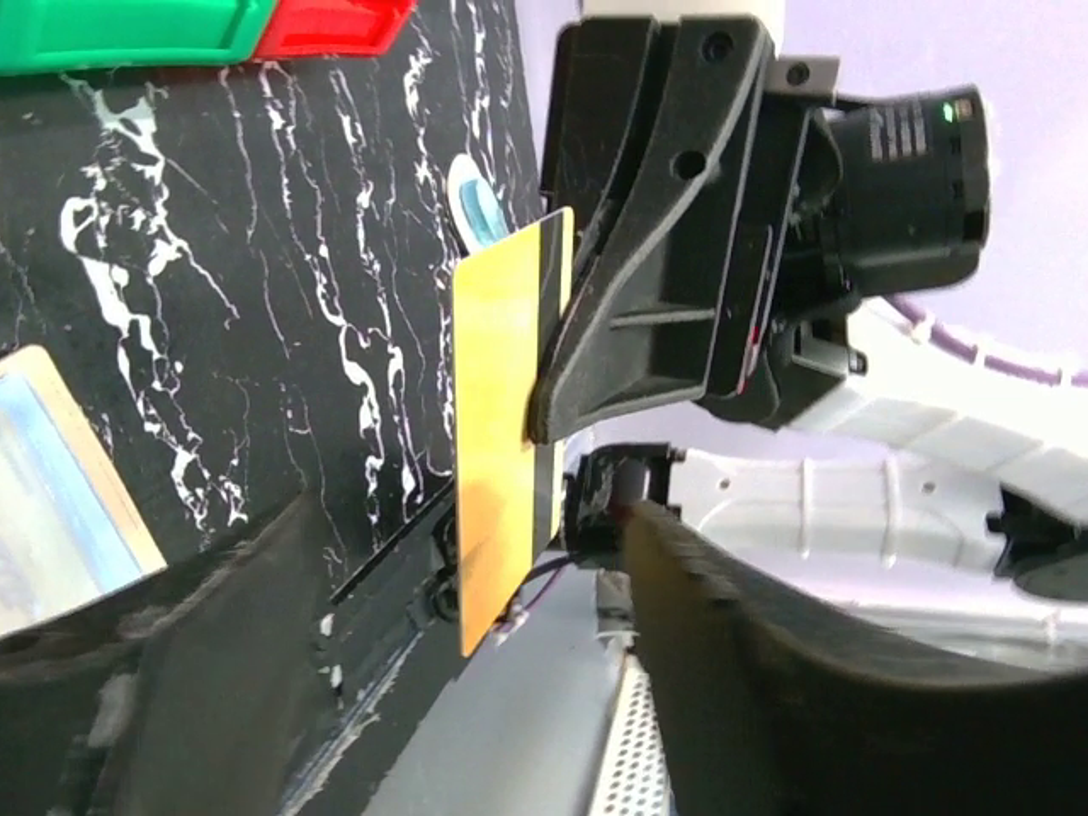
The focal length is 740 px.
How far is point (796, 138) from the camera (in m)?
0.192
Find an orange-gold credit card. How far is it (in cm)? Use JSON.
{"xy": [510, 279], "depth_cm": 14.1}
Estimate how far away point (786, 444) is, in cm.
76.3
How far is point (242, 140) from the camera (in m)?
0.341
